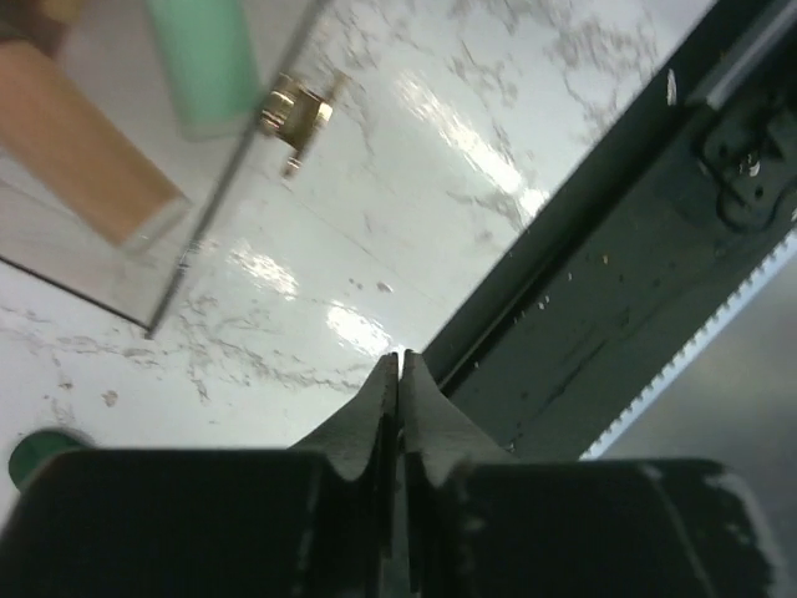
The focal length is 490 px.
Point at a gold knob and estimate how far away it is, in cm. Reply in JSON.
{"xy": [297, 112], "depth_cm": 15.5}
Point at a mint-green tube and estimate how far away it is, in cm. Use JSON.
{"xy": [203, 34], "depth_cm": 15.6}
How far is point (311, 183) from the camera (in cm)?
27.6
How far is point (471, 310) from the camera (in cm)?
31.7
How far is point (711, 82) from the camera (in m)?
0.296
